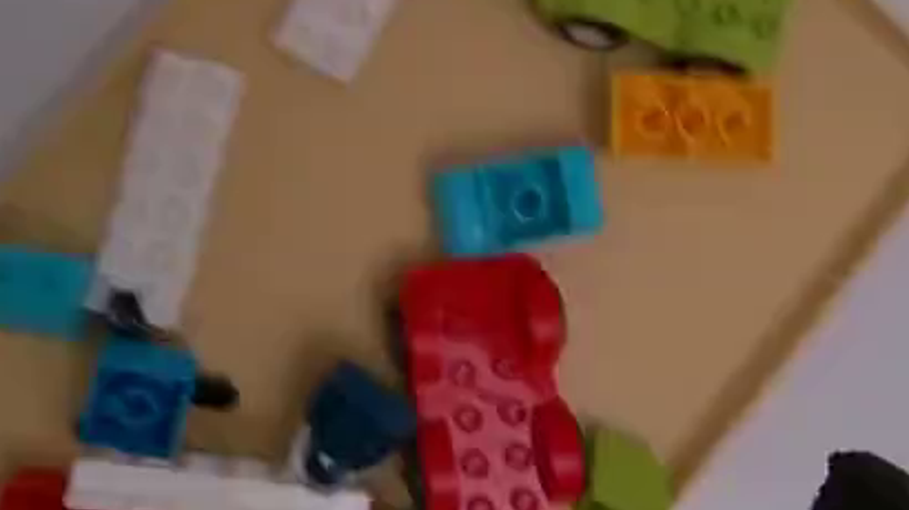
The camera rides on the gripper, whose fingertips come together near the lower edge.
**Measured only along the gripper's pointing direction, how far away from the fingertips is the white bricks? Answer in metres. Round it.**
0.21

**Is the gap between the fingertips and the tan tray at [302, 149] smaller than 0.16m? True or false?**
False

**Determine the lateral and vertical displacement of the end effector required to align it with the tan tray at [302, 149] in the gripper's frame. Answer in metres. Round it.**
left by 0.04 and down by 0.06

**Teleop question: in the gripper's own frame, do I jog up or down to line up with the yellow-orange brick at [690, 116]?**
down

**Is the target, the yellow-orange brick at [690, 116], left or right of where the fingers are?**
right

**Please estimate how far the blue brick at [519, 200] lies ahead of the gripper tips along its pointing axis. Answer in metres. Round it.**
0.21

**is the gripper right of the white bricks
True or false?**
True

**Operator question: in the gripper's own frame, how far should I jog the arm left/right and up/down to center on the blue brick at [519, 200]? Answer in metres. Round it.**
right by 0.04 and down by 0.07

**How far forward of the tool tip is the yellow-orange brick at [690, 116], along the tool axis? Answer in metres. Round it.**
0.23

